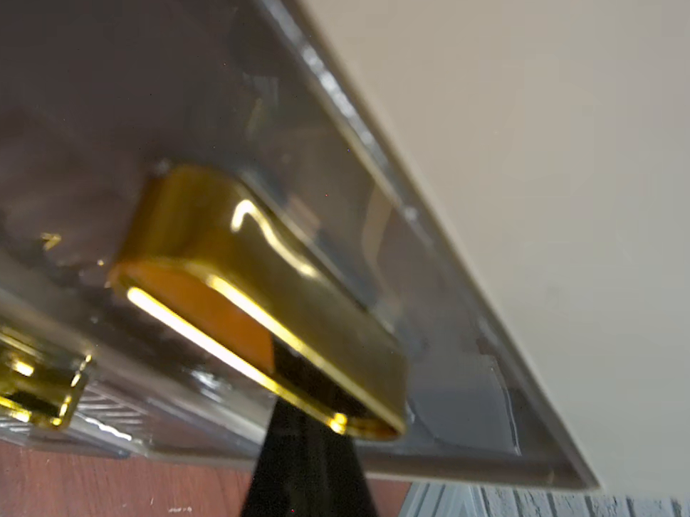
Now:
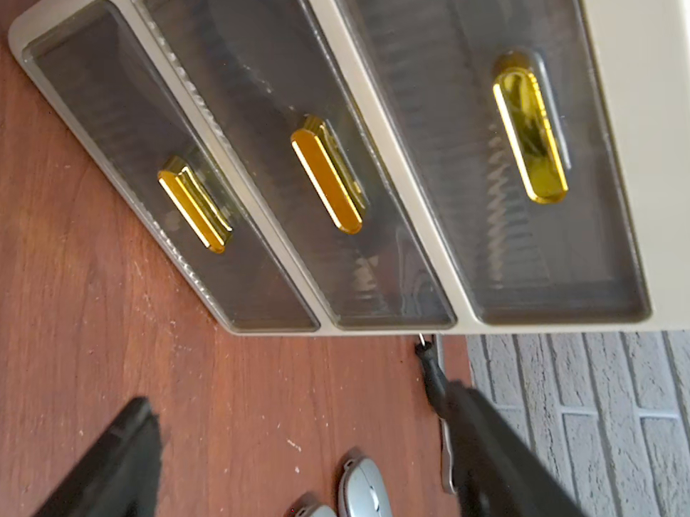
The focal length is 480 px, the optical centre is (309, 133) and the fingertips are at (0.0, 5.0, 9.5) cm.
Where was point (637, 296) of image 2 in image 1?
[574, 470]
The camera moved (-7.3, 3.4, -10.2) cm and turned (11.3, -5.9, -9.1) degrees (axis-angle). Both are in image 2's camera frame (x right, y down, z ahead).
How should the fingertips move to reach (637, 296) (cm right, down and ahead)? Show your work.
Match in image 1: (574, 470)
Lens distortion: small
Corrected for the turn = (574, 470) rotated by (-11.3, 5.9, 9.1) degrees = (624, 726)
Shift in y = 726 - 296 = 430 px
Pixels from centre = 726 - 133 = 593 px
Depth = (focal length · move down - pixels from centre · move ahead) / shift = (480 · 3.4 - 593 · (-10.2)) / 430 = (1632 - (-6048.6)) / 430 = 7680.6 / 430 = 17.9 cm
Right of the camera ≈ 12.3 cm
Down from the camera ≈ 5.7 cm
From the fingertips = (right, down, depth) - fingertips = (12.3, 5.7, 17.9) - (0.0, 5.0, 9.5) = (12.3, 0.7, 8.4) cm
Is that point where the fingertips would close? no
